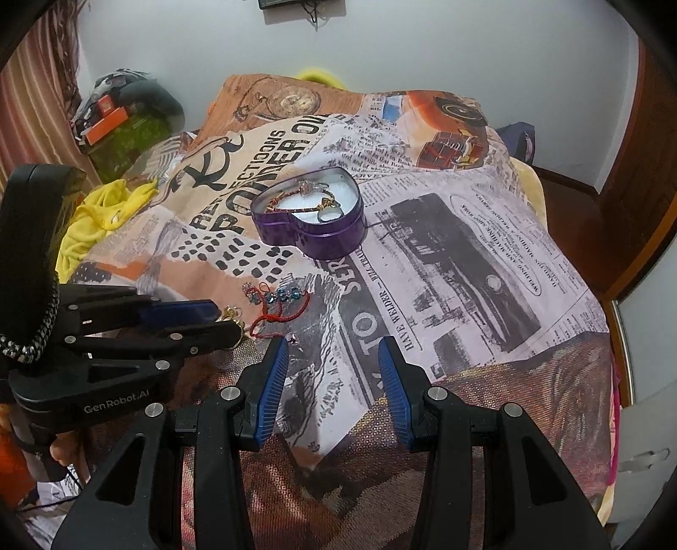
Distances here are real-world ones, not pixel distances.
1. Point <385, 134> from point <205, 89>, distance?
Estimated: 1475 millimeters.
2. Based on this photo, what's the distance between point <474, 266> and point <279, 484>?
Estimated: 194 millimeters.
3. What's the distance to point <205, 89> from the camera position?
1126 millimeters.
